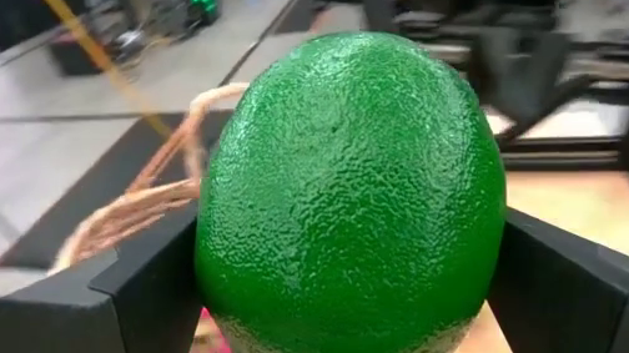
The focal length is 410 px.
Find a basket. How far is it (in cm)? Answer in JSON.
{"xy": [137, 210], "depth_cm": 41.1}
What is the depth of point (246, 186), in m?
0.076
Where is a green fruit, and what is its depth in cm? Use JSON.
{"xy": [351, 220], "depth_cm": 7.1}
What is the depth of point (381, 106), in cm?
7.5
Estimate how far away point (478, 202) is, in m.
0.076
